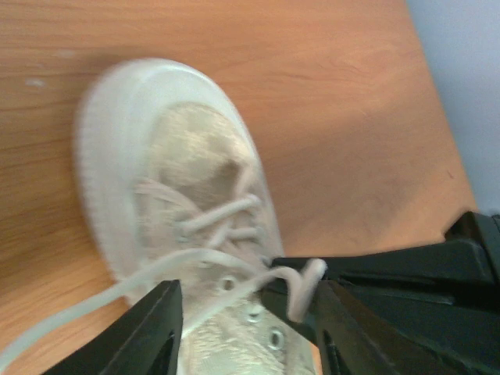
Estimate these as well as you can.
Work out where to send the fingers, relative to themselves, to reach the shoe located at (177, 202). Give it in millimeters.
Answer:
left: 32; up: 7; forward: 51
